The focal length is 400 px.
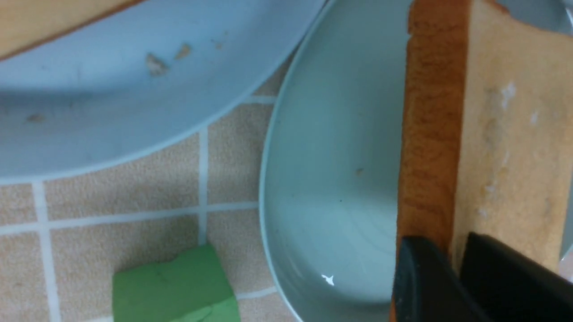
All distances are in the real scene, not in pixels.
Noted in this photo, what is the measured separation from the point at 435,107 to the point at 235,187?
0.272 feet

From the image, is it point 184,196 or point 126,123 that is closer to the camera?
point 126,123

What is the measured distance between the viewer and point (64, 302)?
0.473ft

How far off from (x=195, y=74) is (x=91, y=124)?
34mm

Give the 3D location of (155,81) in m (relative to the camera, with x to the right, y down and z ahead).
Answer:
(-0.041, -0.026, 0.123)

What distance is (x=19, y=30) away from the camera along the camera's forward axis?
10.9cm

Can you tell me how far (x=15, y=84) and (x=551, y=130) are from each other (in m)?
0.170

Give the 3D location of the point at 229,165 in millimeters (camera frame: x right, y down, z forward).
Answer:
(-22, 0, 151)

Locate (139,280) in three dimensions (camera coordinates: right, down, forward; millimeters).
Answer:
(-52, 40, 141)

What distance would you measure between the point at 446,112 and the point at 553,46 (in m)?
0.063

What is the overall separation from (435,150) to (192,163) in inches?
3.35

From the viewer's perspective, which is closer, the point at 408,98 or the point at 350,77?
the point at 408,98

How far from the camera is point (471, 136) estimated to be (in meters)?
0.098

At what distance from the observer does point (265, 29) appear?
0.427 ft

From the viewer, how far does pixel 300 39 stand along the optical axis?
12.9cm

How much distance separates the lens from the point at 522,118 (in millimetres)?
122

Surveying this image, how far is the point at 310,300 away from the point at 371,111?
89 mm

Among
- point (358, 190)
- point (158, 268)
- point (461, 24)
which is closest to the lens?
point (461, 24)

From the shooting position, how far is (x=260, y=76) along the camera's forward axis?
0.127 m

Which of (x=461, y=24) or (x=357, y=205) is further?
(x=357, y=205)

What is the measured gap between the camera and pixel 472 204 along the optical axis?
104 mm

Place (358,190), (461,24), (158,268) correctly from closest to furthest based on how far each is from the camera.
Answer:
(461,24) → (158,268) → (358,190)

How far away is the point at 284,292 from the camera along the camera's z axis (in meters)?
0.167
